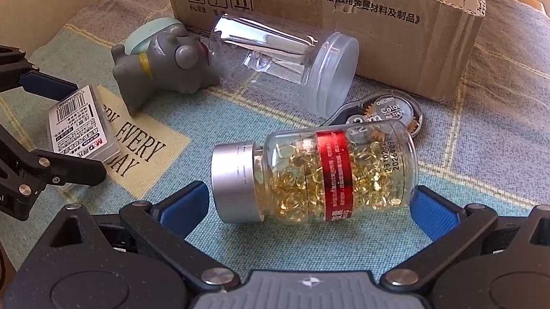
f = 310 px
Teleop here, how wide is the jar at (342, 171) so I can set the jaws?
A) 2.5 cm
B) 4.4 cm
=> B
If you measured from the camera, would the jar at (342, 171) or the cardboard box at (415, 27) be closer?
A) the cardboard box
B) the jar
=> B
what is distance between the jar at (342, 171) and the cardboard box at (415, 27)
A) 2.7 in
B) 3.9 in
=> B
